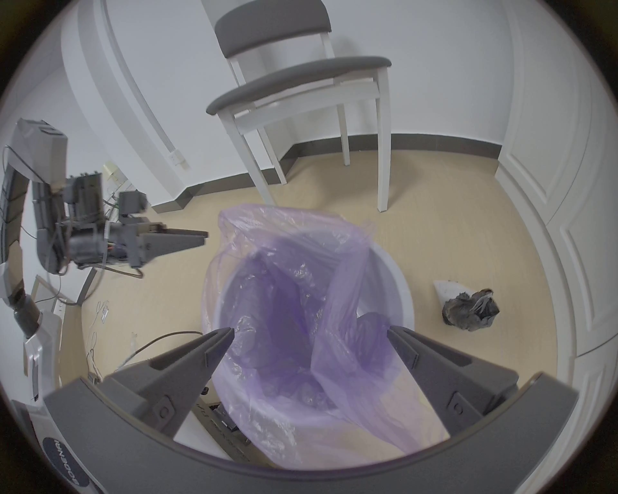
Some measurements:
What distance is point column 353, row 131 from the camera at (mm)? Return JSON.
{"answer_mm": 755}

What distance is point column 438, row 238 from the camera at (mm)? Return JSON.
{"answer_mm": 418}

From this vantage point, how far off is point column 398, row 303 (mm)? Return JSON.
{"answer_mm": 152}

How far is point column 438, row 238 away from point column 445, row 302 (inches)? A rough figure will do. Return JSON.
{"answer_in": 9}

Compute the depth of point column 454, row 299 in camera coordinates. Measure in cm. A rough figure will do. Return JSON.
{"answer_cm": 23}

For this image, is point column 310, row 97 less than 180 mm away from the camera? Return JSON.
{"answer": false}

